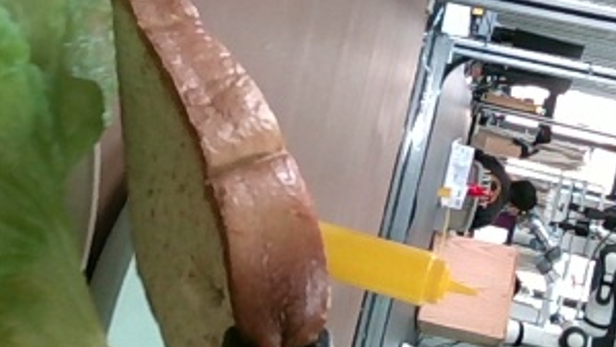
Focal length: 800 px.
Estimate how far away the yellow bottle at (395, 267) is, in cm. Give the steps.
Real span ≈ 4.8 cm
Edge pixels: (388, 294), (402, 245)
Span in the image = √((402 - 388)² + (294 - 245)²) = 51 px
Depth = focal length · real span / span in the image = 800 · 4.8 / 51 = 75.3 cm
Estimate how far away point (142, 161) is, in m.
0.20
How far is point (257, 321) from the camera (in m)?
0.15
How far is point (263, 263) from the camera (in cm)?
15.0
